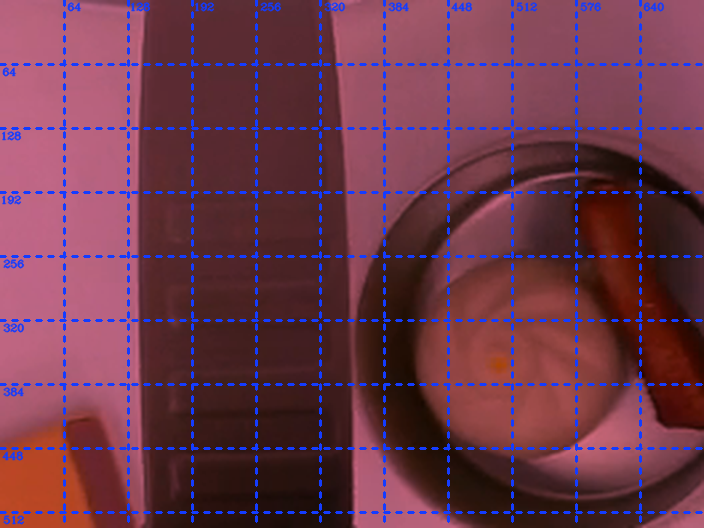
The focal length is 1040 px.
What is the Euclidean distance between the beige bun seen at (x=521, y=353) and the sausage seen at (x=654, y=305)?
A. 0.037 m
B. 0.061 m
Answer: A
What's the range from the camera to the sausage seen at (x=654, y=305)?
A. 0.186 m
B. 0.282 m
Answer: B
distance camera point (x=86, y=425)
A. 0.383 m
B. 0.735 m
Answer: A
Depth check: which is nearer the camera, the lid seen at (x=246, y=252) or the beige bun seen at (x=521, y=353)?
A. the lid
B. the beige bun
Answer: A
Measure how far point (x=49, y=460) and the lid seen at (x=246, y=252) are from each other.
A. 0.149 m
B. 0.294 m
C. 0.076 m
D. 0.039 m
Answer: B
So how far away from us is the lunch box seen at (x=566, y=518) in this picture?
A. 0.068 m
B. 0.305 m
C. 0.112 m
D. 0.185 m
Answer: B
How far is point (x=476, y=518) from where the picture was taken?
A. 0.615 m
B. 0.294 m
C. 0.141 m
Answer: B
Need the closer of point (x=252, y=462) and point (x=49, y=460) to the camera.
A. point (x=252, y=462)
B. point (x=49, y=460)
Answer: A
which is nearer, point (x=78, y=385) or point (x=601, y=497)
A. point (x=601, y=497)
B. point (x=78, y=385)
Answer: A
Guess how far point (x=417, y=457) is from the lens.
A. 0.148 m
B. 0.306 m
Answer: B
